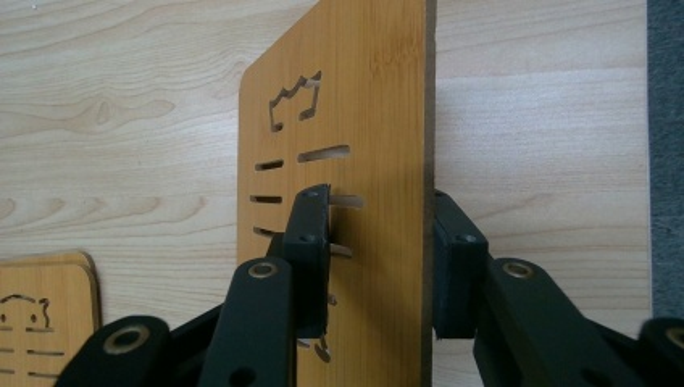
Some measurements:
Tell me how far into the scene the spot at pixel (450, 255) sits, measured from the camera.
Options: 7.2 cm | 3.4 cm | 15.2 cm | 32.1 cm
7.2 cm
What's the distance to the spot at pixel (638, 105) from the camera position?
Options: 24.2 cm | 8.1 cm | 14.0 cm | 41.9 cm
14.0 cm
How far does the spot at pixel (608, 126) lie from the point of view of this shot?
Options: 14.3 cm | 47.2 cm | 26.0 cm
14.3 cm
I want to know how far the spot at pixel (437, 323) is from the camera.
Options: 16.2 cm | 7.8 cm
7.8 cm
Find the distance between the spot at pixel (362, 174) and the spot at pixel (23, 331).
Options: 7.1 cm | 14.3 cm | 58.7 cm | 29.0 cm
29.0 cm
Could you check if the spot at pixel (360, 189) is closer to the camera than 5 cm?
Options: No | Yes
No
